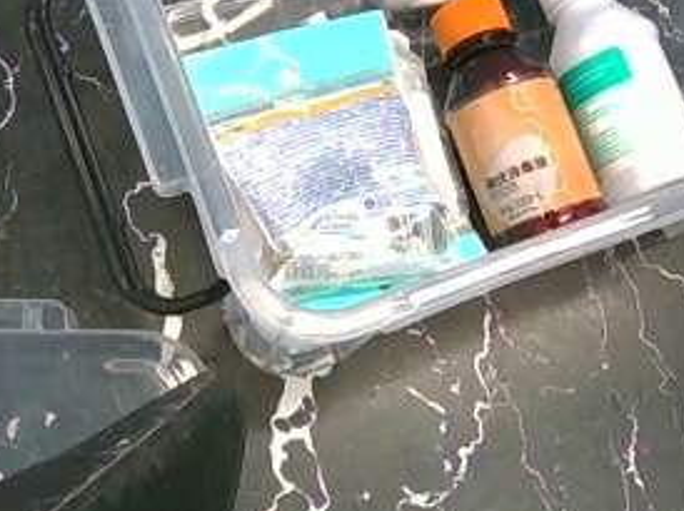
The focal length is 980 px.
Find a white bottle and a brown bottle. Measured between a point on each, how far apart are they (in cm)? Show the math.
White bottle: pixel (607, 58), depth ≈ 36.5 cm
Brown bottle: pixel (508, 118), depth ≈ 35.0 cm
Difference in the image plane ≈ 4.5 cm
Depth difference = 36.5 - 35.0 = 1.5 cm
Distance = √(difference in the image plane² + depth difference²) = √(4.5² + 1.5²) = 4.7 cm
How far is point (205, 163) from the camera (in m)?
0.241
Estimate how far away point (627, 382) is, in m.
0.388
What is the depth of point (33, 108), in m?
0.351
